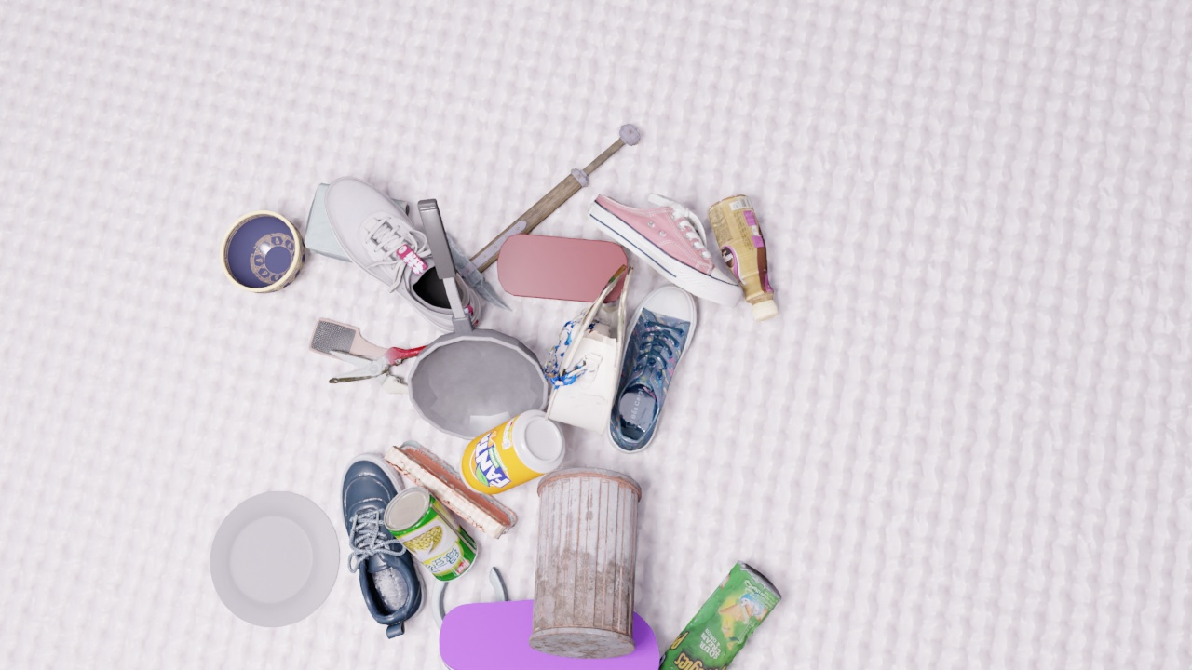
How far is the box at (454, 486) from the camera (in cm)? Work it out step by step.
Edges: (392, 446), (509, 530)
Real size across the line of sight ~ 18.7 cm
Size in pixels = sqrt((509 - 392)**2 + (530 - 446)**2) = 144 px
Focal length ~ 850 px
Distance = focal length * real size / size in pixels = 850 * 18.7 / 144 = 110.4 cm
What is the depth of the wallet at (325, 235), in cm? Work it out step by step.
Edges: (314, 192), (407, 213)
Real size across the line of sight ~ 13.1 cm
Size in pixels = sqrt((407 - 314)**2 + (213 - 192)**2) = 95 px
Distance = focal length * real size / size in pixels = 850 * 13.1 / 95 = 117.2 cm
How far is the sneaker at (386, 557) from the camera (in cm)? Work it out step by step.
Edges: (360, 455), (398, 636)
Real size across the line of sight ~ 23.8 cm
Size in pixels = sqrt((398 - 360)**2 + (636 - 455)**2) = 185 px
Distance = focal length * real size / size in pixels = 850 * 23.8 / 185 = 109.4 cm
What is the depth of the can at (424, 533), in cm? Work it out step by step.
Edges: (393, 497), (467, 570)
Real size across the line of sight ~ 13.0 cm
Size in pixels = sqrt((467 - 393)**2 + (570 - 497)**2) = 104 px
Distance = focal length * real size / size in pixels = 850 * 13.0 / 104 = 106.2 cm
